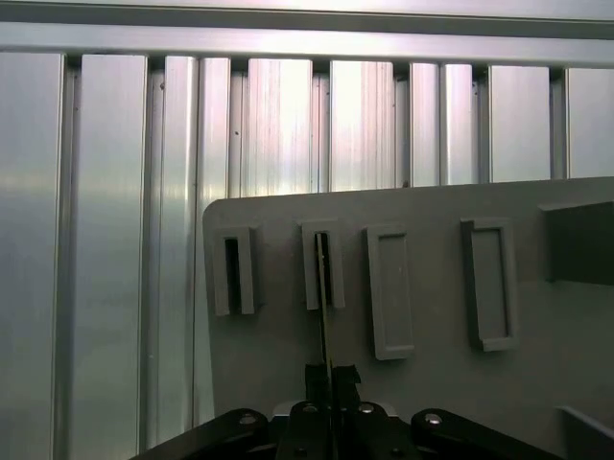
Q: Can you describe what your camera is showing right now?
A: My black gripper is holding a thin, flat piece at one of the raised rectangular frames on a grey plate, which lies on a ribbed silvery metal surface.
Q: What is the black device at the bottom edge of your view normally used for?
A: It is a gripper, normally used for grasping and holding objects.
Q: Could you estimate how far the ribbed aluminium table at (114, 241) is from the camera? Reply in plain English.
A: It's 179 mm away.
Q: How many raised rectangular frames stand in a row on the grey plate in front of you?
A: There are four raised rectangular frames in the row.
